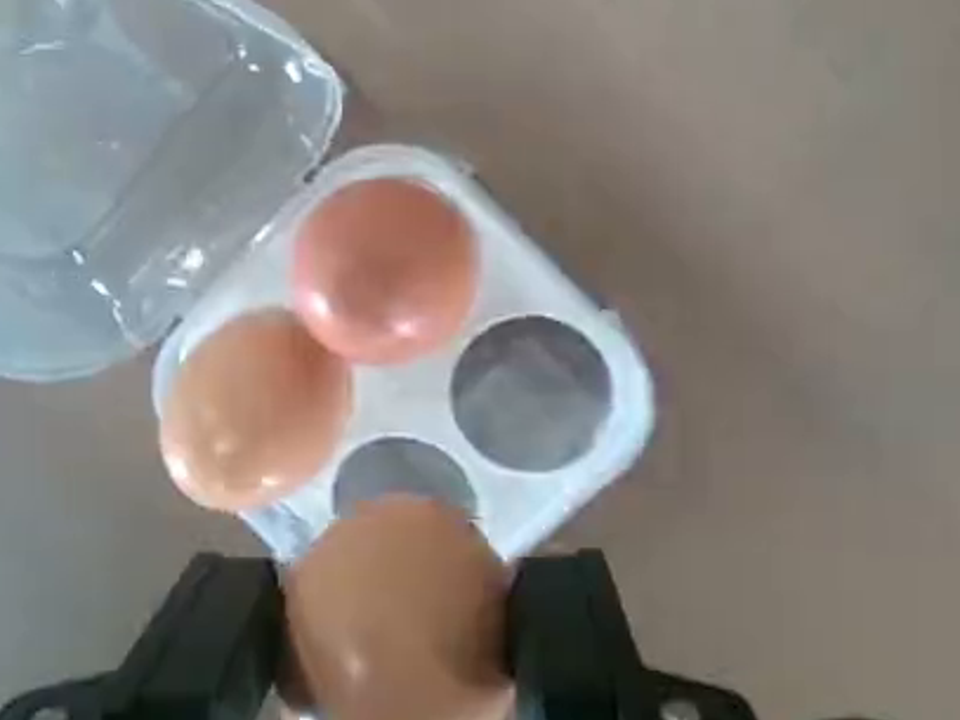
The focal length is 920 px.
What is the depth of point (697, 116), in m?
0.23
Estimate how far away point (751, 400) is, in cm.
25.0
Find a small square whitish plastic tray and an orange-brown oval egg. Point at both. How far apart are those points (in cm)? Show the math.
Small square whitish plastic tray: pixel (515, 421), depth: about 25.2 cm
Orange-brown oval egg: pixel (385, 251), depth: about 19.6 cm
Gap in the image plane: about 5.4 cm
Depth gap = 25.2 - 19.6 = 5.6 cm
Straight-line distance = sqrt(gap in the image plane^2 + depth gap^2) = sqrt(5.4^2 + 5.6^2) = 7.8 cm
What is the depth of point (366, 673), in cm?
12.4
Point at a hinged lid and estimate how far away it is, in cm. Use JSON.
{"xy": [3, 128], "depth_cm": 19.0}
